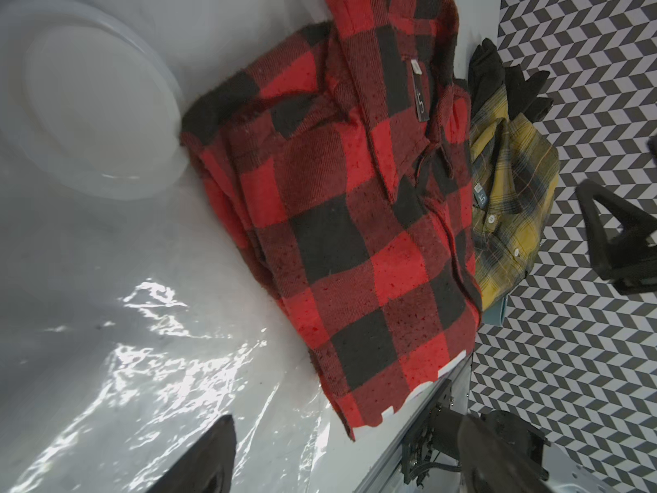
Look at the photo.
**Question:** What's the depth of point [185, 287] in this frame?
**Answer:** around 13.7 centimeters

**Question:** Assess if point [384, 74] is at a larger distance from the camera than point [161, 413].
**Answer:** yes

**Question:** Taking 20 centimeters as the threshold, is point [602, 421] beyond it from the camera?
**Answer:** yes

